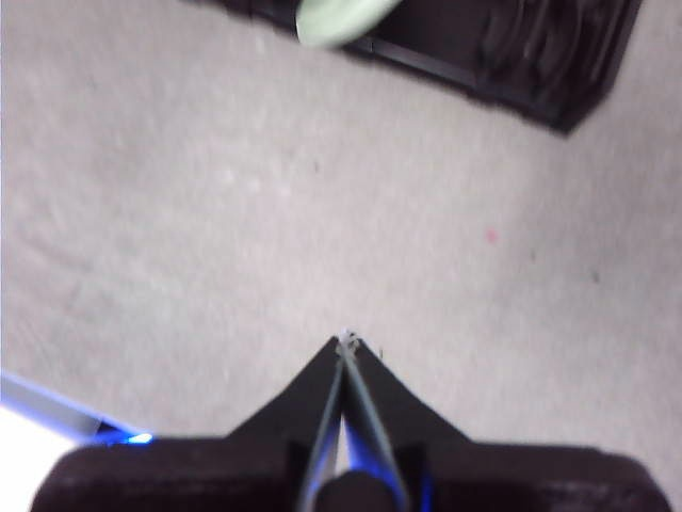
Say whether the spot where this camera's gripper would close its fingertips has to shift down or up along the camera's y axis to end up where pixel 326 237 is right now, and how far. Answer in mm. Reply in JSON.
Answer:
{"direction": "up", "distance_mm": 40}

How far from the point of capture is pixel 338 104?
42.2cm

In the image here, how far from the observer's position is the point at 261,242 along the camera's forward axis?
0.41m

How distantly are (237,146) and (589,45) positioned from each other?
0.975 feet

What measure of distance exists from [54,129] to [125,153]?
6.7cm

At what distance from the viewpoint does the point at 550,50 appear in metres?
0.41

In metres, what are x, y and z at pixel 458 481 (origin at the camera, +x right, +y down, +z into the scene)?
(0.012, 0.025, 0.053)

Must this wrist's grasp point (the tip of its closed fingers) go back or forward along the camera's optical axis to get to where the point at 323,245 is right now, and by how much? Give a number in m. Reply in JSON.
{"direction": "forward", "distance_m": 0.270}

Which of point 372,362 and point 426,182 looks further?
point 426,182

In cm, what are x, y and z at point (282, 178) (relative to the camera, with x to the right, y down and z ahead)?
(-5.7, -6.5, 41.3)

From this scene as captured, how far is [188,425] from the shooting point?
384mm

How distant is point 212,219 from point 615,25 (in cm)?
34.3

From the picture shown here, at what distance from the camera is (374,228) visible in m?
0.41

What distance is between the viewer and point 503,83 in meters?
0.40

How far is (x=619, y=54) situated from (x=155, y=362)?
1.383ft

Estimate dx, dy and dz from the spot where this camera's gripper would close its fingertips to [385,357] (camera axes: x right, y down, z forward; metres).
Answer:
(0.029, 0.058, 0.255)

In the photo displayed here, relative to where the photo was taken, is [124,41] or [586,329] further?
[124,41]

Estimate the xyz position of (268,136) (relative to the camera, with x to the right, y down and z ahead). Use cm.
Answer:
(-7.1, -10.3, 41.9)

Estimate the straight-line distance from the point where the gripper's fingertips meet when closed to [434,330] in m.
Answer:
0.27

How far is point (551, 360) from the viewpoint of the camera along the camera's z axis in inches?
15.19

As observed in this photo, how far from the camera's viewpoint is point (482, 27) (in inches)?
16.54

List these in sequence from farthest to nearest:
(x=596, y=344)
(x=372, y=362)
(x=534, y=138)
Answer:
(x=534, y=138) → (x=596, y=344) → (x=372, y=362)

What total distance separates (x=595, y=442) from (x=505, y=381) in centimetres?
8.1

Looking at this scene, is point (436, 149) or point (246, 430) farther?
point (436, 149)

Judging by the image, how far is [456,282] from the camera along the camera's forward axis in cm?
39.7

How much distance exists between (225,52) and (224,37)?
14 mm

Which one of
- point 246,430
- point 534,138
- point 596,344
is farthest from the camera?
point 534,138
